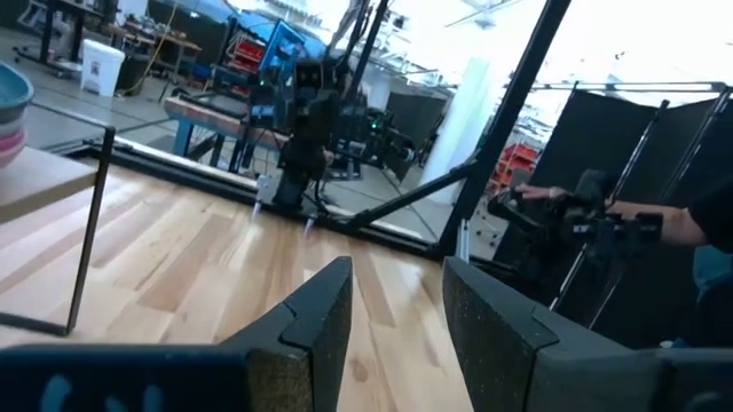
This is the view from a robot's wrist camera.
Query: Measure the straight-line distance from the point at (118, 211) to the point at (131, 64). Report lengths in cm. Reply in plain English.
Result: The segment joining the point at (118, 211) and the point at (131, 64) has a length of 540.6 centimeters.
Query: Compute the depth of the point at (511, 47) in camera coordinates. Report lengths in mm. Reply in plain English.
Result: The point at (511, 47) has a depth from the camera of 4562 millimeters.
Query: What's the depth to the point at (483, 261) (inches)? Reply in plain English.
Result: From the lens, the point at (483, 261) is about 35.3 inches away.
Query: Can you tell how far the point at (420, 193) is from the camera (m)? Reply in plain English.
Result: In this image, the depth of the point at (420, 193) is roughly 0.783 meters.
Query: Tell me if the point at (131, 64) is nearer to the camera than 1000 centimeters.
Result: Yes.
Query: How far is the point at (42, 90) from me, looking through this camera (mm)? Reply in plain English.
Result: The z-distance from the camera to the point at (42, 90) is 4074 millimeters.
